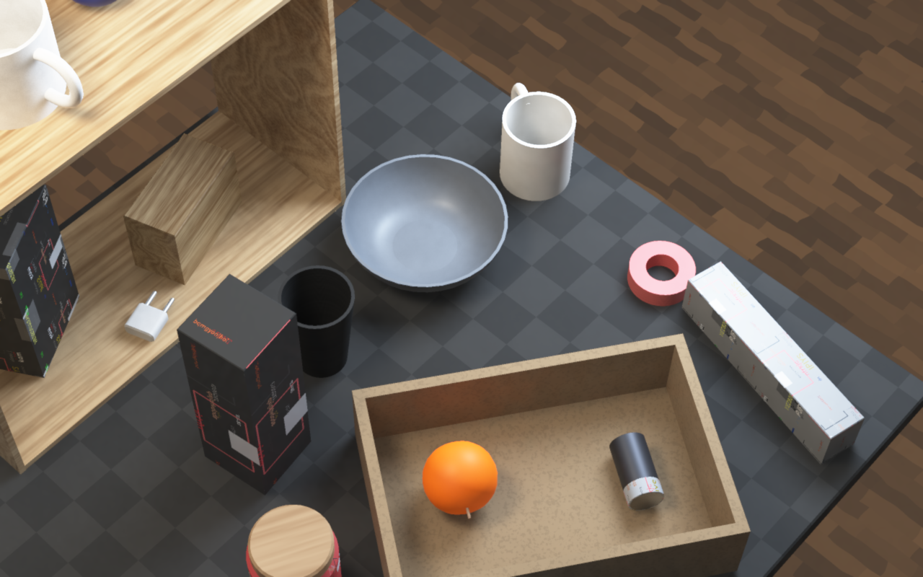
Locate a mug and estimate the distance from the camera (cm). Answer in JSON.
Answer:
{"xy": [32, 66], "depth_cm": 126.9}

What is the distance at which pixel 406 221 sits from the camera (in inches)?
65.51

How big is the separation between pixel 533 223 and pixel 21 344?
1.657 ft

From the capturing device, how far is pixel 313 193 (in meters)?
1.680

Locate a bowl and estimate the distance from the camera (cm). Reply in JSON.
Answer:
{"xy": [425, 222], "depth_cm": 166.4}

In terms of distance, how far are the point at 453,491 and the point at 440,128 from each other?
0.455 metres

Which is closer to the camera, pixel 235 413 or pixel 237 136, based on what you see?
pixel 235 413

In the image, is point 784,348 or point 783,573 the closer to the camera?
point 784,348

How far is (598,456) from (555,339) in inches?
5.21

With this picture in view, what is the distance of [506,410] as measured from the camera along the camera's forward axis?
1534 mm

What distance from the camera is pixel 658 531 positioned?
4.840 ft

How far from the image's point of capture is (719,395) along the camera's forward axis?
155.9cm

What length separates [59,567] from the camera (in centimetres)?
145.0

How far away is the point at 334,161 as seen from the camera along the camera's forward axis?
5.345 feet

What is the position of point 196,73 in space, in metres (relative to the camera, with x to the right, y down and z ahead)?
(-0.424, -0.343, 2.700)

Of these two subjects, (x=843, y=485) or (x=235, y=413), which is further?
(x=843, y=485)

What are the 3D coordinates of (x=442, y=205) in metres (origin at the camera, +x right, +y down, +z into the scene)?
(-0.019, -0.082, 1.671)

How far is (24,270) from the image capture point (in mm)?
1451

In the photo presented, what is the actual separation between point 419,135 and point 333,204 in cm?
12.7
